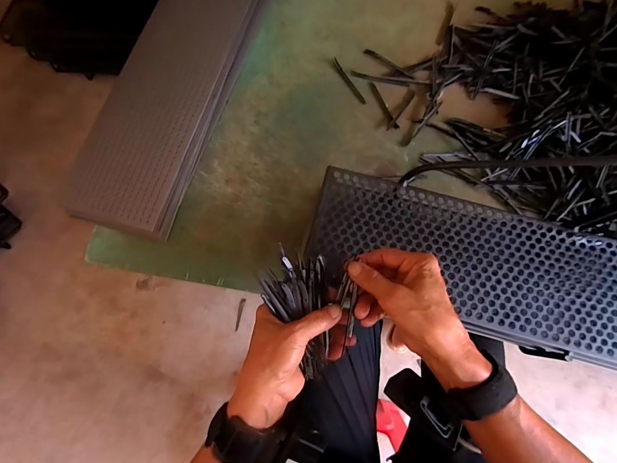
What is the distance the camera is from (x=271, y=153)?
502mm

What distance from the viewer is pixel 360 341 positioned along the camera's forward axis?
49.6 centimetres

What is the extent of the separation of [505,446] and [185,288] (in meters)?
0.93

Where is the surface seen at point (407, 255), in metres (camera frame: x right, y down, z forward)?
(0.090, 0.022, 0.303)

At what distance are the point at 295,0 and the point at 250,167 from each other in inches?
12.63

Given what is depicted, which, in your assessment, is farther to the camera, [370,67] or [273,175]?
[370,67]

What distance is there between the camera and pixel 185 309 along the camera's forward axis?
1000mm

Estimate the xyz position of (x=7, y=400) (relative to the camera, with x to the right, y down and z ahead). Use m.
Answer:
(-0.832, 0.468, 0.914)

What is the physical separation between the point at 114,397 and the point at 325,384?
77.0 cm

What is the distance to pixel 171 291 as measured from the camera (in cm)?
101.7

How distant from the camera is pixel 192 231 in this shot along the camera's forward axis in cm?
46.0

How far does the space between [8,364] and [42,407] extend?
0.538ft

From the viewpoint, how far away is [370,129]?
0.51 m

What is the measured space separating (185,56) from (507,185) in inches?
21.69

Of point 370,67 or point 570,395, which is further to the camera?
point 570,395

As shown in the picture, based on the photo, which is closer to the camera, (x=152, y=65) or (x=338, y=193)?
(x=338, y=193)

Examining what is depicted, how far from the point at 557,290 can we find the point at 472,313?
12.8cm

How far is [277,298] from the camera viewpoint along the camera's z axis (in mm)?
316

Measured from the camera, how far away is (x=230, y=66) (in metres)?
0.52

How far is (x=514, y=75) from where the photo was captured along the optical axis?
20.33 inches

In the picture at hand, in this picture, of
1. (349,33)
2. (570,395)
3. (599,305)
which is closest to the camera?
(599,305)

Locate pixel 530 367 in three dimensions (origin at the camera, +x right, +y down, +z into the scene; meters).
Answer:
(0.653, 0.399, 0.973)

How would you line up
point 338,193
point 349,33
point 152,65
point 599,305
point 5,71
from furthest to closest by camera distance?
point 5,71, point 349,33, point 152,65, point 599,305, point 338,193
